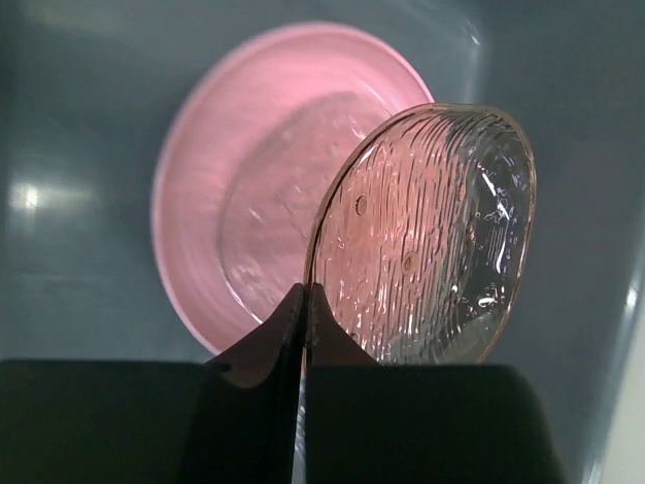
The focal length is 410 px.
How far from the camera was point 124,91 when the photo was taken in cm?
20.5

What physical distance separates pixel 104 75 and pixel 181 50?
4.1 centimetres

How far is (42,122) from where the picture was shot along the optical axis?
19.0 centimetres

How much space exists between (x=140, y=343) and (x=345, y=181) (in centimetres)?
15.8

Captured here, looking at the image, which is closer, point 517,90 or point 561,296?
point 561,296

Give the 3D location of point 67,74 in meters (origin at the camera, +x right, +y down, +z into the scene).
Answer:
(-0.122, -0.080, 0.192)

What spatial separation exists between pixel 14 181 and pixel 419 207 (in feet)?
0.620

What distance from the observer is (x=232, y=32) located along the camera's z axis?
0.741 ft

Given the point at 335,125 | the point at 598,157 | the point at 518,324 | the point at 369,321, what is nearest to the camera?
the point at 369,321

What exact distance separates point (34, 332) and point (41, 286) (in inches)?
0.94

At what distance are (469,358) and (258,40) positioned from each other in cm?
21.3

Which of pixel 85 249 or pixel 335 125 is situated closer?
pixel 85 249

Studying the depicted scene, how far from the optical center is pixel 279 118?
0.708 ft

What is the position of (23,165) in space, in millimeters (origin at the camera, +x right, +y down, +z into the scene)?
(-141, -36, 189)

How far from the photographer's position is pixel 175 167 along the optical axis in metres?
0.182

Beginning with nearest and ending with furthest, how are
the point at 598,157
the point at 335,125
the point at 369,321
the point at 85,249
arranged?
the point at 369,321 < the point at 85,249 < the point at 335,125 < the point at 598,157

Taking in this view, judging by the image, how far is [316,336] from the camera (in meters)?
0.095

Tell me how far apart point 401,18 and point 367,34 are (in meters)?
0.032

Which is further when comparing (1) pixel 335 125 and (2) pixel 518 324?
(2) pixel 518 324

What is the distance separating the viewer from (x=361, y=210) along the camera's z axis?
0.166 m

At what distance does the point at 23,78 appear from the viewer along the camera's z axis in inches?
7.19

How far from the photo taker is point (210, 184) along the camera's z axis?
19.9 centimetres

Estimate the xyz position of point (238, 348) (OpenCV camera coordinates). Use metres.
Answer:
(-0.018, 0.023, 0.088)
